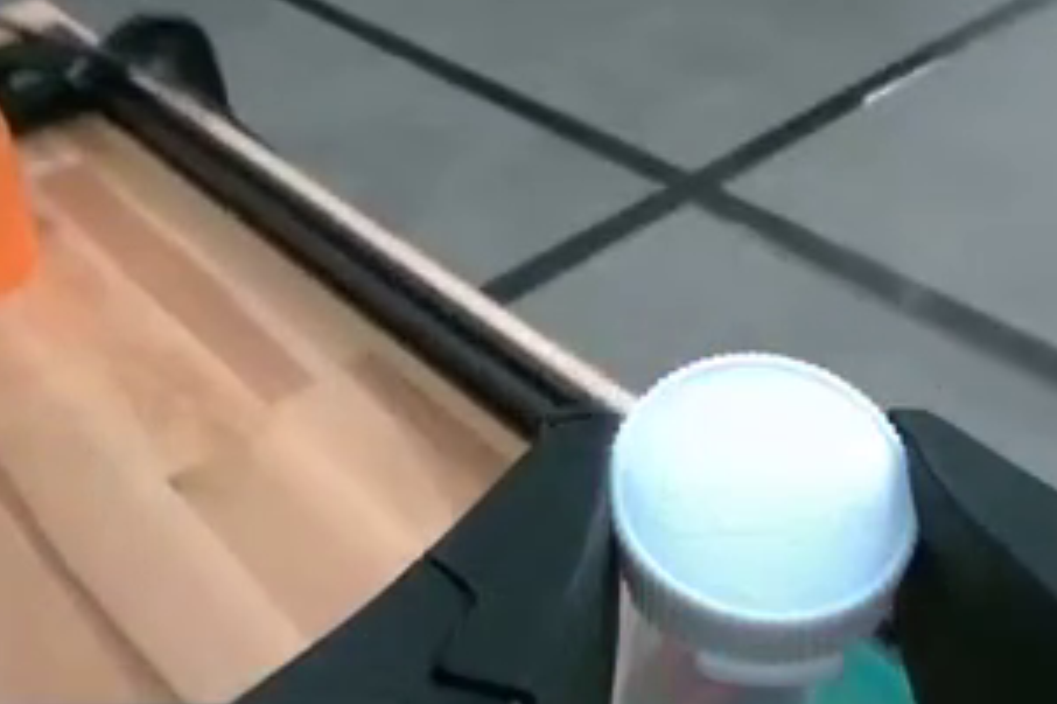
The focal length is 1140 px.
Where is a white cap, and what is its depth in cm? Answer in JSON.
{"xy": [757, 478], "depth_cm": 9.1}
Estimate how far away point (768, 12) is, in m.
2.69
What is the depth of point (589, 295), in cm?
182.4
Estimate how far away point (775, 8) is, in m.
2.71
